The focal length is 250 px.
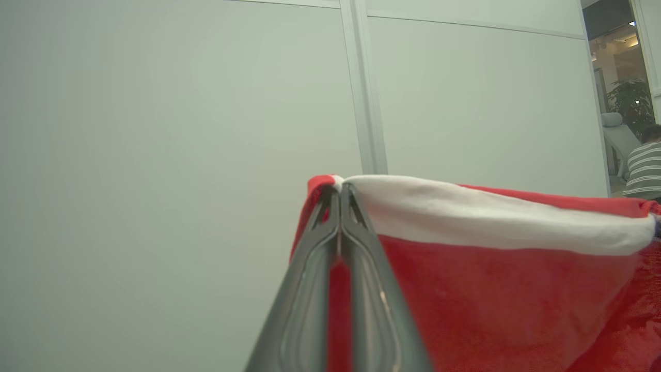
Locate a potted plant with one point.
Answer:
[627,101]

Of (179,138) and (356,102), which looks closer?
(179,138)

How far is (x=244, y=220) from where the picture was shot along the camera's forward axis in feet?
1.761

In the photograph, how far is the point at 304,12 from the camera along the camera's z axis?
55.5 cm

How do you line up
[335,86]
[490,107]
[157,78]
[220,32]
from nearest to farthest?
[157,78]
[220,32]
[335,86]
[490,107]

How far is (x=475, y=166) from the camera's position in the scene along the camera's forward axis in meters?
0.756

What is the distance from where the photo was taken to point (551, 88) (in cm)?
81.5

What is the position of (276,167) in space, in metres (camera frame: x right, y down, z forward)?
(-0.119, -0.025, 0.571)

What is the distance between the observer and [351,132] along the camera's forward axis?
2.098 ft

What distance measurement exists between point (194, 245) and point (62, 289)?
0.211m

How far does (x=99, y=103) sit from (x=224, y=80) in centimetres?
22.4

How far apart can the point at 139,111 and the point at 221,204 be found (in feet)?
0.766

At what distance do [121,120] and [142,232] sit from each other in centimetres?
20.9

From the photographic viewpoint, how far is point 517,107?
0.799m

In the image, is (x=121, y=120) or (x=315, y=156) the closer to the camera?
(x=121, y=120)

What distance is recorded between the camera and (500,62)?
76.4 cm

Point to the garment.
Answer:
(490, 290)

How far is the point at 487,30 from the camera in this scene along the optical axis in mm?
733

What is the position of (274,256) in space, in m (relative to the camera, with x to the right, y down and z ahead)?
(-0.117, 0.169, 0.545)
